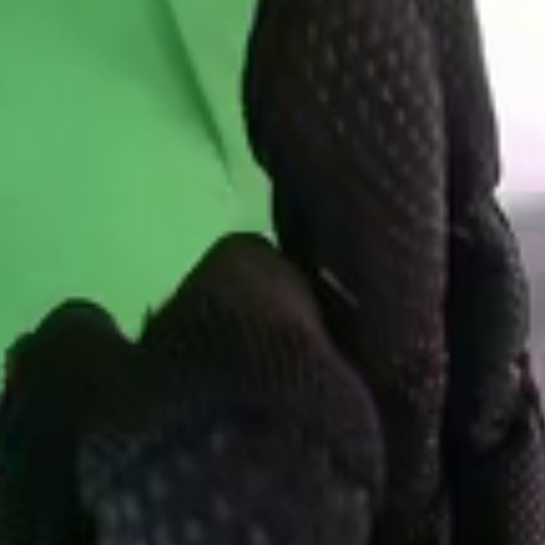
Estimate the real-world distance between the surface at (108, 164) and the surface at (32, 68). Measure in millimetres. They're about 164 millimetres apart.
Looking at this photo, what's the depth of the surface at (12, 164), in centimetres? About 109.5 centimetres.
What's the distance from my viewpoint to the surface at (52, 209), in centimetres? Roughly 112.5 centimetres from the viewpoint.
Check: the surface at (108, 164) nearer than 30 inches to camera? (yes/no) No
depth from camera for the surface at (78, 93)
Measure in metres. Approximately 1.160 metres.
